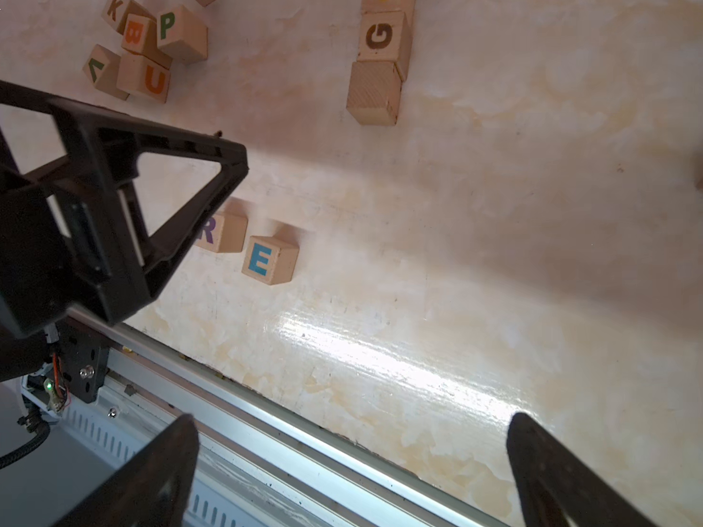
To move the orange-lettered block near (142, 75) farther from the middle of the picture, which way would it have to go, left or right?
left
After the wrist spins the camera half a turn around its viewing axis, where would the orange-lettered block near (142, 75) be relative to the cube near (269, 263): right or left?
right
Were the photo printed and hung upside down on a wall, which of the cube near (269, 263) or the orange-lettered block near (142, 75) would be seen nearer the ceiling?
the cube
